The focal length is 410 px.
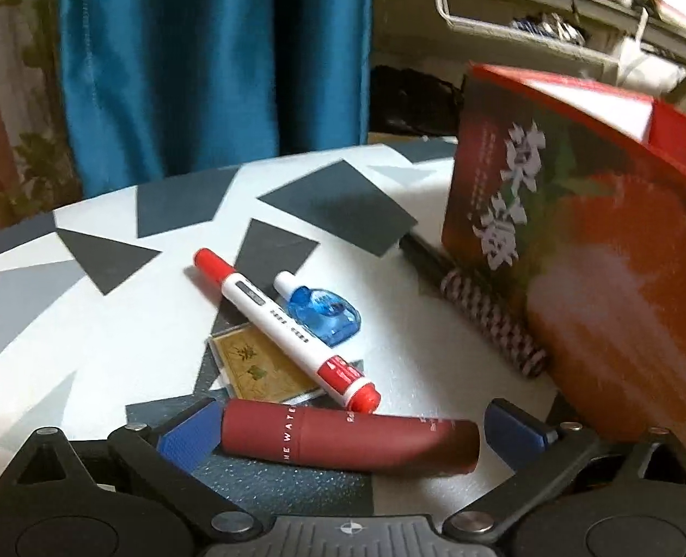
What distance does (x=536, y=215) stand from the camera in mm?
182

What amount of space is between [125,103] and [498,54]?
1019mm

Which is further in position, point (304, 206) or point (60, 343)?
point (304, 206)

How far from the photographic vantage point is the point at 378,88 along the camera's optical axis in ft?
2.879

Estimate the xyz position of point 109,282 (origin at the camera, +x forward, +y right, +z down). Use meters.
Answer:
(0.242, -0.157, 0.000)

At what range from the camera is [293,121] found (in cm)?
43.9

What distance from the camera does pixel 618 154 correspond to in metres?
0.126

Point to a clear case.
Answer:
(259, 369)

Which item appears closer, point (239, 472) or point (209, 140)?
point (239, 472)

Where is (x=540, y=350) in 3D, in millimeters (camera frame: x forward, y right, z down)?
(189, 101, 36)

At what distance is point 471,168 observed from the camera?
0.225 meters

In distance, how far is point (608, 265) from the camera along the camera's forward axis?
143mm

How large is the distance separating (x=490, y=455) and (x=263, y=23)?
0.393 meters

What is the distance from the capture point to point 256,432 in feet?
0.477

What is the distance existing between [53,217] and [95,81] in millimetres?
135

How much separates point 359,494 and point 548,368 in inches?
4.69

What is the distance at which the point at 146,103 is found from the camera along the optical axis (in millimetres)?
333

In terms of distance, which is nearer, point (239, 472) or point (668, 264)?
point (668, 264)
